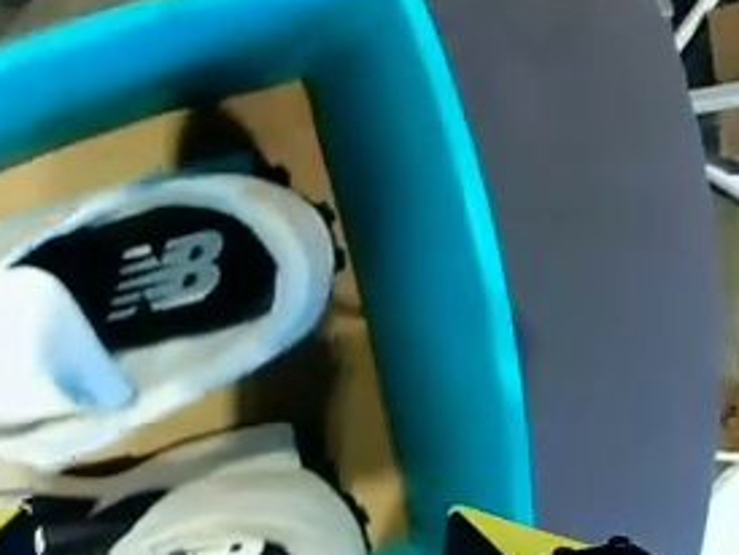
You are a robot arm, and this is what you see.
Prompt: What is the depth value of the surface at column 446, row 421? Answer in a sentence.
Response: The surface at column 446, row 421 lies at roughly 24.4 cm from the camera.

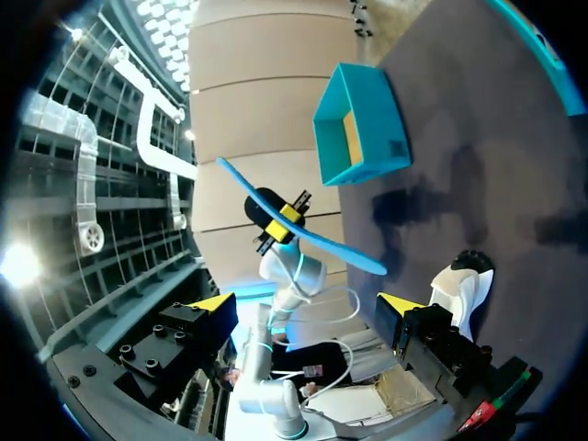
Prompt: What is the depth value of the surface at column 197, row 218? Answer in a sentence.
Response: The surface at column 197, row 218 lies at roughly 156.1 cm from the camera.

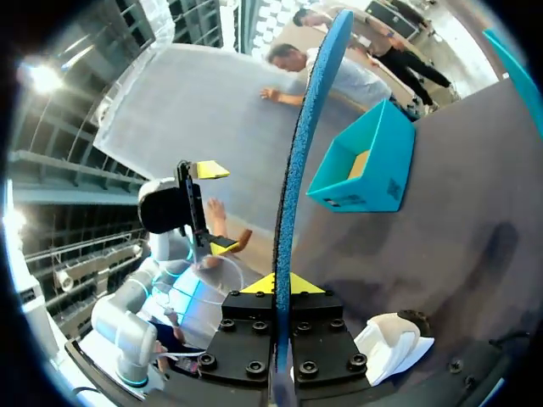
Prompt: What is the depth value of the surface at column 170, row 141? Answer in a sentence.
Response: The surface at column 170, row 141 lies at roughly 100.9 cm from the camera.

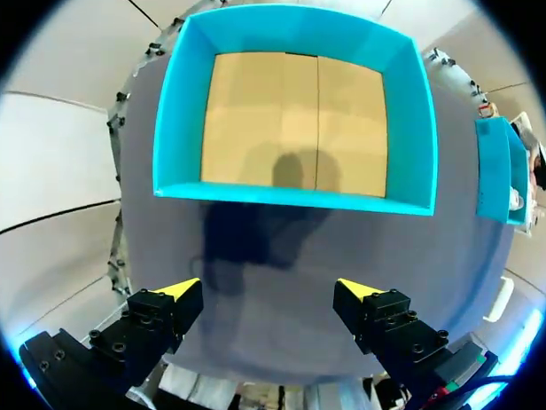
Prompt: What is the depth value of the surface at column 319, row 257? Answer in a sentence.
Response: The surface at column 319, row 257 lies at roughly 34.9 cm from the camera.

